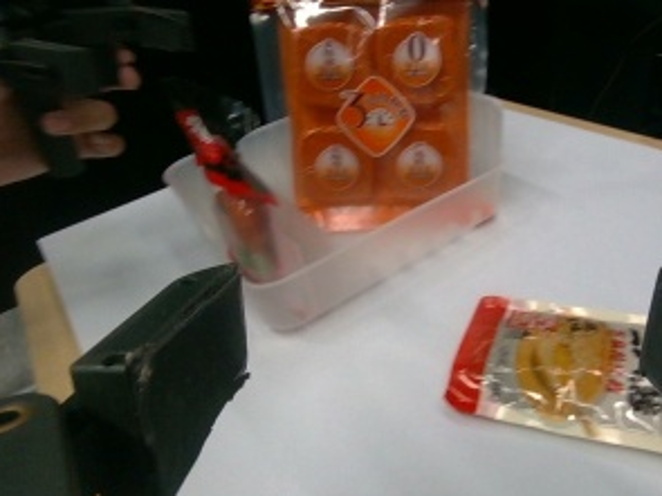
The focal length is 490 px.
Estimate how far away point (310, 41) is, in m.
0.368
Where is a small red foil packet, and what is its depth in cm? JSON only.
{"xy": [548, 375], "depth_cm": 26.0}
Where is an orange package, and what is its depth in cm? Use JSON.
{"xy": [375, 70], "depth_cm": 37.3}
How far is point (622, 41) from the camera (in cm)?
138.1
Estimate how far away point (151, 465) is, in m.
0.066
